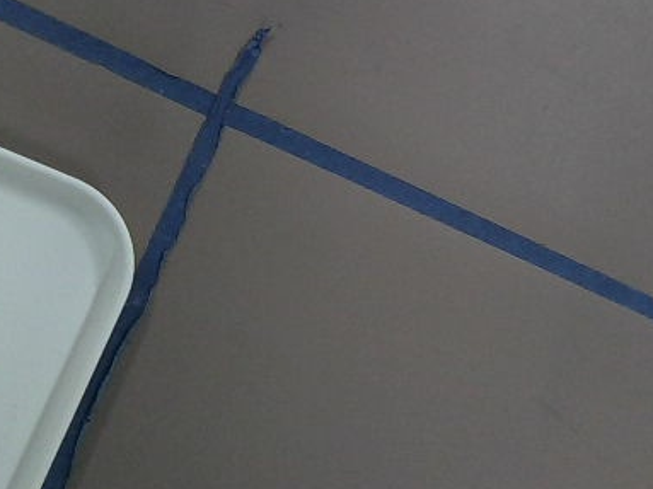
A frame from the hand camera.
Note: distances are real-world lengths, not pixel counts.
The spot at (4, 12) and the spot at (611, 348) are 29.7 centimetres apart.
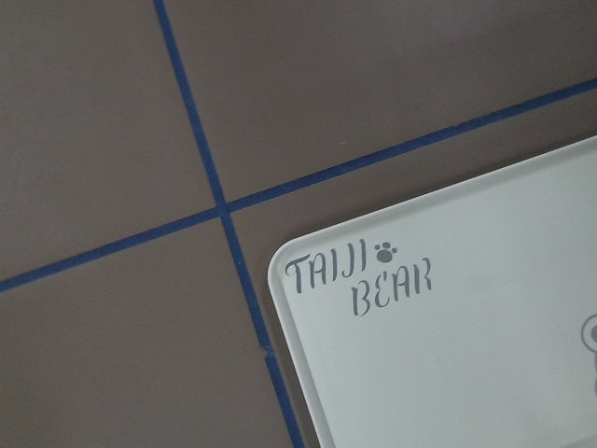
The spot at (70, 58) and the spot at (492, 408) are 52.2 centimetres apart.
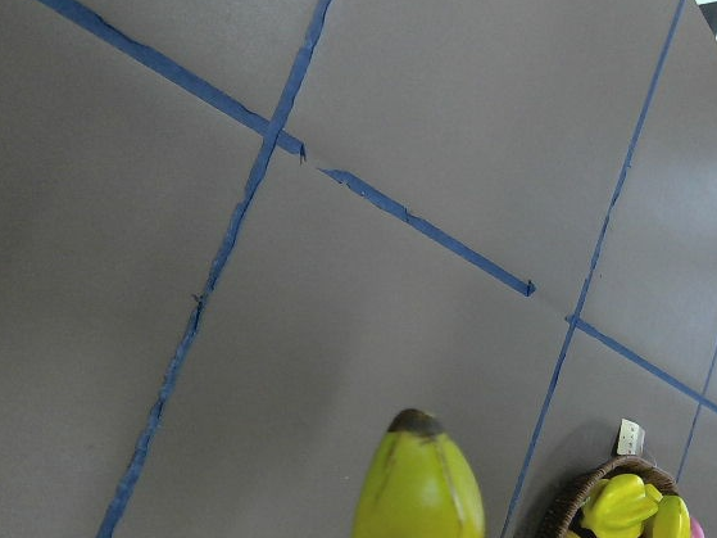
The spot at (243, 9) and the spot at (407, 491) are 29.1 centimetres apart.
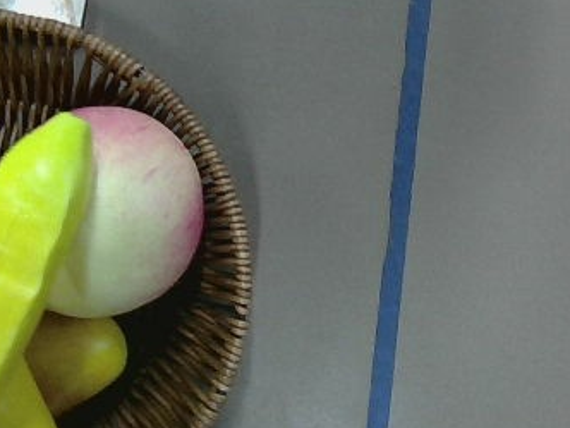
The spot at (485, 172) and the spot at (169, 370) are 17.1 centimetres apart.
